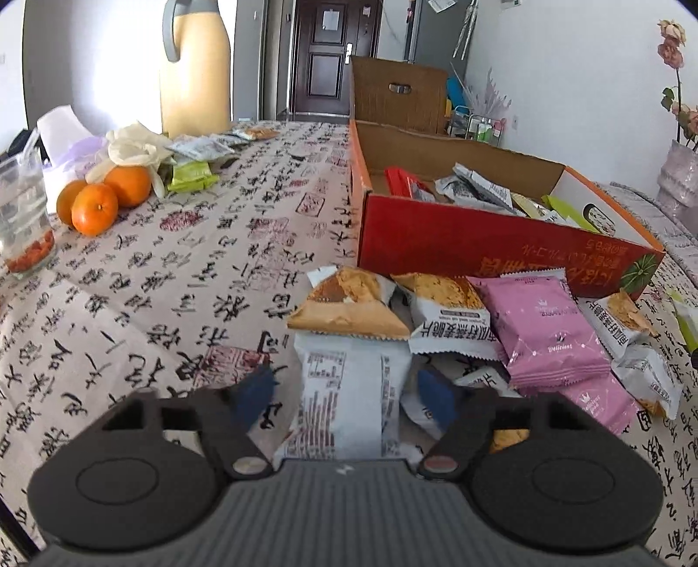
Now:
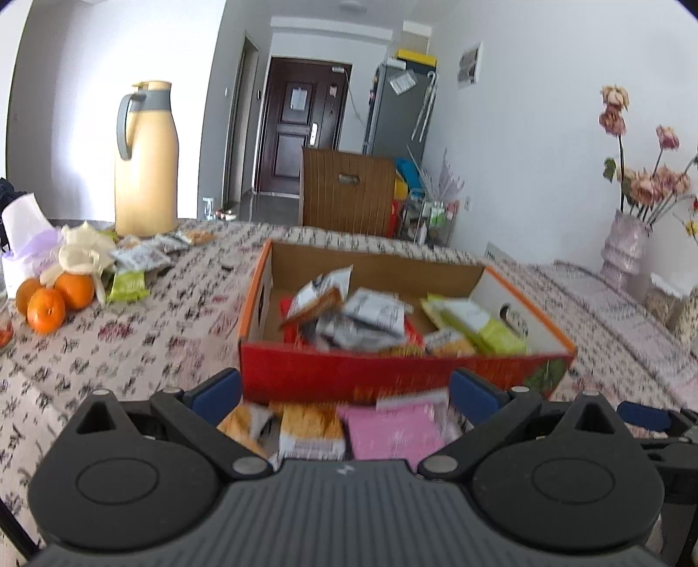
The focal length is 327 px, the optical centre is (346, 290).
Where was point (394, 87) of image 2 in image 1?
[433, 5]
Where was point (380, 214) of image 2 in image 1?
[433, 124]
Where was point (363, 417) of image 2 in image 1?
[502, 285]
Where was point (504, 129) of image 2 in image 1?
[553, 51]
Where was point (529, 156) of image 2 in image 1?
[580, 79]
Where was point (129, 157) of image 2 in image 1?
[177, 58]
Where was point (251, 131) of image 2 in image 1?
[283, 53]
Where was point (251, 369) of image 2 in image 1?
[377, 223]
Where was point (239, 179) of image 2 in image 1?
[273, 99]
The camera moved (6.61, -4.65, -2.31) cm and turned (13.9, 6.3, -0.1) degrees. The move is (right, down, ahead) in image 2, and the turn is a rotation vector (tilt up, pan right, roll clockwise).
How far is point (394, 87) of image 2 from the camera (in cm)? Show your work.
Same point in image 1: (433, 5)
Lens distortion: too large to triangulate
Estimated depth ≈ 262.3 cm
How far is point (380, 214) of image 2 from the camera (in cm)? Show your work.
Same point in image 1: (433, 124)
Lens distortion: too large to triangulate
Estimated depth ≈ 129.2 cm
